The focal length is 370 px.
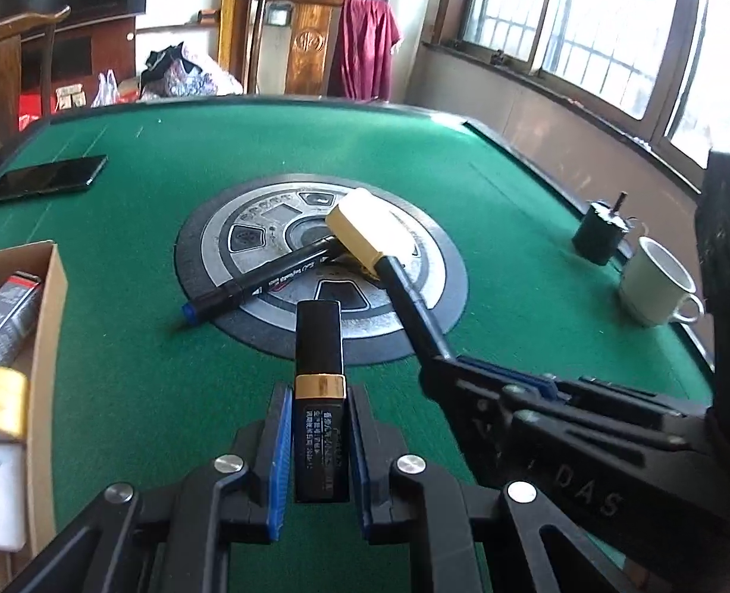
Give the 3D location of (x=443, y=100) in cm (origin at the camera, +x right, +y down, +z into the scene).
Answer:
(43.9, -102.4, 170.7)

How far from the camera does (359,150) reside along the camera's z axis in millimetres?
433

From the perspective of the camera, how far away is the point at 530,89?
1.215 metres

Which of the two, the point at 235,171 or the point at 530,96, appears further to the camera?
the point at 530,96

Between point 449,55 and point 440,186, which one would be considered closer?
point 440,186

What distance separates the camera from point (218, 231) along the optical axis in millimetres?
260

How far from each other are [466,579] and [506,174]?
1.788ft

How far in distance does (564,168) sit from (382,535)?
1.453 meters

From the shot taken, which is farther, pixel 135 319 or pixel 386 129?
pixel 386 129

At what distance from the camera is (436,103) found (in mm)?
1757

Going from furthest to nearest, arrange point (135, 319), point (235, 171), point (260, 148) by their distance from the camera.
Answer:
1. point (260, 148)
2. point (235, 171)
3. point (135, 319)

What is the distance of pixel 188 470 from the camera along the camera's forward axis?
137mm

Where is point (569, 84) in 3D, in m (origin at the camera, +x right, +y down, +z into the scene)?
(0.848, -0.830, 1.119)

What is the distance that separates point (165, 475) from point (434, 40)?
7.174 feet

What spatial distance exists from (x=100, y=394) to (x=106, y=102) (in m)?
1.787

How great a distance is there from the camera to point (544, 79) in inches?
48.30

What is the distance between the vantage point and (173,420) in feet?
0.500

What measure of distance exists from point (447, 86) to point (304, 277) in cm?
184.6

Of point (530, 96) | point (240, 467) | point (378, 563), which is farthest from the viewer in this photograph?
point (530, 96)

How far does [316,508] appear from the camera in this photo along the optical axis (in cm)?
14.1

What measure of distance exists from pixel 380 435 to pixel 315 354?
38 mm

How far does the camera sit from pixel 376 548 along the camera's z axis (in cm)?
13.3

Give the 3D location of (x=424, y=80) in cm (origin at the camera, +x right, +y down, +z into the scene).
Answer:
(37.0, -121.2, 180.2)
